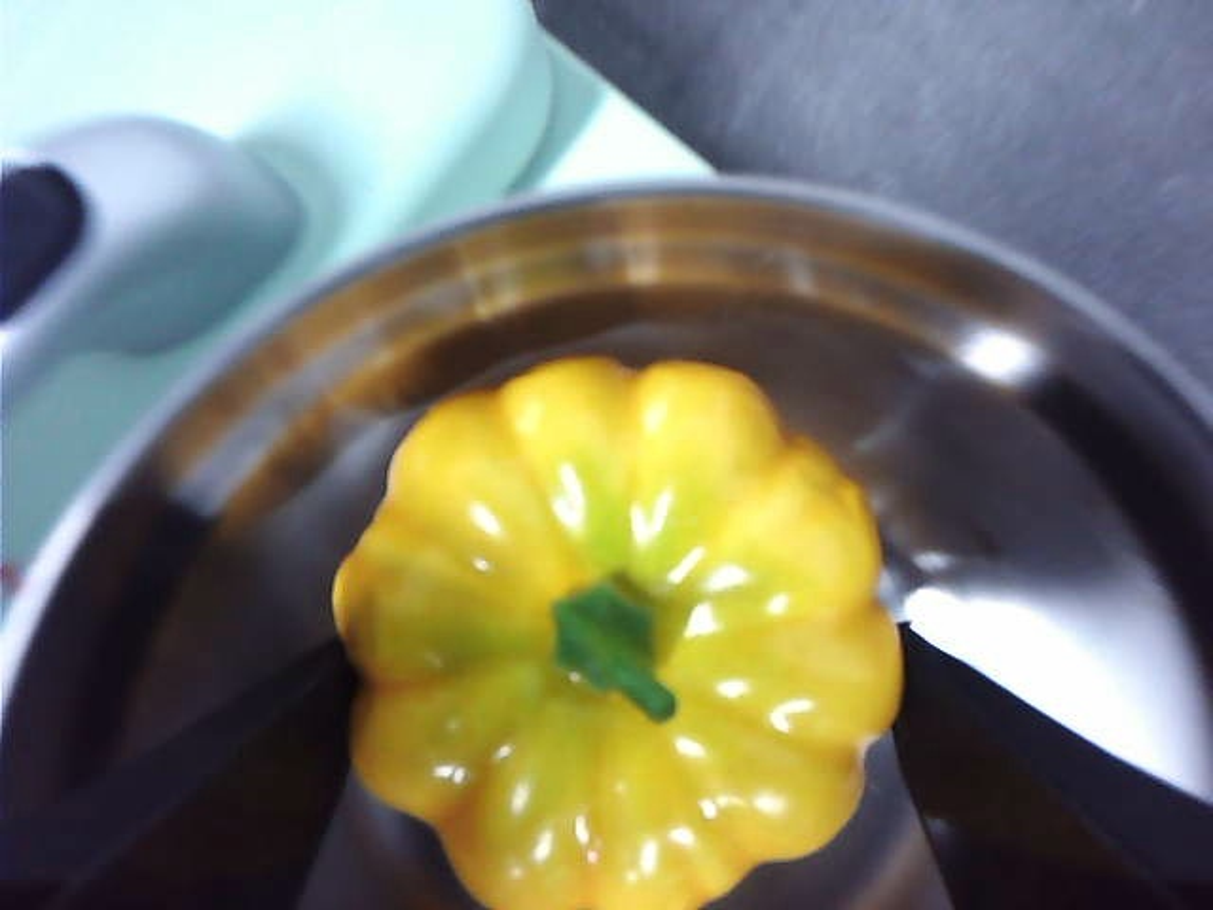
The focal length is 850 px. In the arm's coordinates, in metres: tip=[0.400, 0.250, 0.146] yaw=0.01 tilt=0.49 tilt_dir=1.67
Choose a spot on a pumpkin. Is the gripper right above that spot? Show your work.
Pumpkin: at (618, 634)
Where the gripper would land: (628, 657)
Offset right in the image ≈ -0.001 m
Offset up in the image ≈ 0.006 m
Image right, in the arm's axes = (cos(yaw), sin(yaw)) = (cos(0.01), sin(0.01)) = (1.000, 0.010)
Image up, in the arm's axes = (-sin(yaw), cos(yaw)) = (-0.010, 1.000)
Move = offset right * image right + offset up * image up = -0.001 * (1.000, 0.010) + 0.006 * (-0.010, 1.000) = (-0.001, 0.006) m
Goal = tip + move = (0.400, 0.250) + (-0.001, 0.006) = (0.399, 0.256) m
Length of the move = sqrt((-0.001)^2 + 0.006^2) = 0.006 m
Lined up (within 0.02 m)? 0.006 < 0.02, so yes
